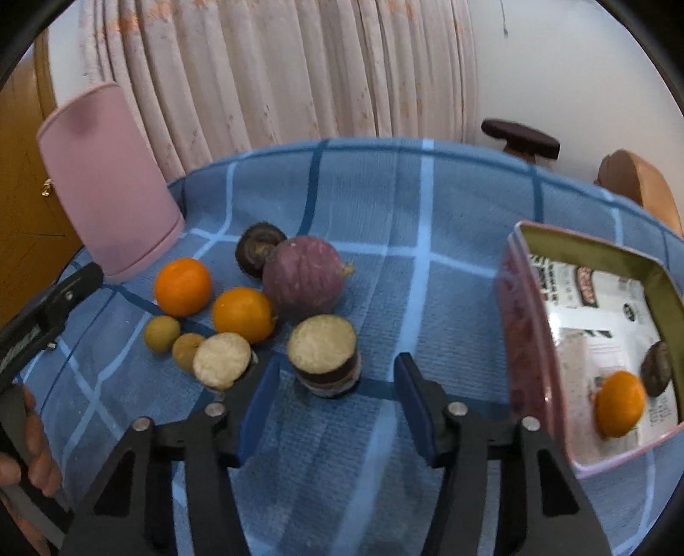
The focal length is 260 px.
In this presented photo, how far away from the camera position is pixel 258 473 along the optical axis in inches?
4.01

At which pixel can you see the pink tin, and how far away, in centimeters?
[535, 325], 9.7 centimeters

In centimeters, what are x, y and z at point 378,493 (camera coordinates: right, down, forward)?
(1.9, 8.8, 8.9)

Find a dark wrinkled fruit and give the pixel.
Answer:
(257,248)

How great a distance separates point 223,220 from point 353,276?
18.0 centimetres

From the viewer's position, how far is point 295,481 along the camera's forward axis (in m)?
0.098

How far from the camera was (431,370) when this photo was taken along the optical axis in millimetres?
128

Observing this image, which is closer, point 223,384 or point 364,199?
point 223,384

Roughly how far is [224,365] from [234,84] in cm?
96.3

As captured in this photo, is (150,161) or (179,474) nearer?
(179,474)

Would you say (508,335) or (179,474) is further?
(508,335)

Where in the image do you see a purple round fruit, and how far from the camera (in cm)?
(304, 274), 13.6 cm

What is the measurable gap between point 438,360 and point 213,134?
0.982 m

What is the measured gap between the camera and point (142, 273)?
238 millimetres

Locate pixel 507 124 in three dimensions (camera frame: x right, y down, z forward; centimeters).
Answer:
(126.1, -122.0, 128.8)

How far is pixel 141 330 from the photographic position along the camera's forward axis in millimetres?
177

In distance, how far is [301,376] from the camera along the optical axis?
0.116 meters

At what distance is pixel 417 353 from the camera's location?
136 millimetres

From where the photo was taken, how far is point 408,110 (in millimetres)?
1222

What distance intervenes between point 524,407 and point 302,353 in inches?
4.31
